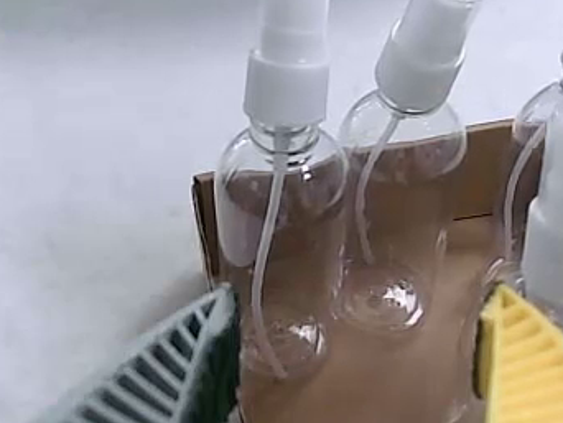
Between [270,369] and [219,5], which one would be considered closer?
[270,369]

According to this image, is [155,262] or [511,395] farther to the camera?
[155,262]

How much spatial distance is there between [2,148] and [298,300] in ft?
0.645

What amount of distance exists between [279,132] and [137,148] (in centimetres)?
18.7

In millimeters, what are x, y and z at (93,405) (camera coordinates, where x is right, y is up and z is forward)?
(-24, -24, 96)

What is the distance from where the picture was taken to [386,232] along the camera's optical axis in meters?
0.267

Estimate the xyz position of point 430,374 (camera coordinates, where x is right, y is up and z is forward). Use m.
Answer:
(0.057, -0.062, 0.288)

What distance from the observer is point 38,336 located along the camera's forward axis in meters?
0.302

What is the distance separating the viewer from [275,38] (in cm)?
19.0

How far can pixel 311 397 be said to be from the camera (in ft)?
0.923

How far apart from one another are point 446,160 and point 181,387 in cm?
15.8

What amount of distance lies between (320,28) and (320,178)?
47 mm

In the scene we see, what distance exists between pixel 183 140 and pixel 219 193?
0.525ft

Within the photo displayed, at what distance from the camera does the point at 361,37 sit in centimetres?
44.3

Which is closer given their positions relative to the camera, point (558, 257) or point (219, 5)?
point (558, 257)

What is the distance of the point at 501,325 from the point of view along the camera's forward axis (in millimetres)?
117

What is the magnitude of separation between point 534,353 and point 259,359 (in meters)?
0.176

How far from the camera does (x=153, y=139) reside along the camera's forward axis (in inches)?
15.00

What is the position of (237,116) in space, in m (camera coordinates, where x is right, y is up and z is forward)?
(-0.023, 0.051, 0.394)

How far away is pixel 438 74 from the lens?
205 mm

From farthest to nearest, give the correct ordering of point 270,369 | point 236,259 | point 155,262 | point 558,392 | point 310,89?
point 155,262 > point 270,369 > point 236,259 > point 310,89 > point 558,392

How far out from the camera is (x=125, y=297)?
315 millimetres

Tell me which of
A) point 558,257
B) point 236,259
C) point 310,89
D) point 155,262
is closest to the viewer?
point 558,257
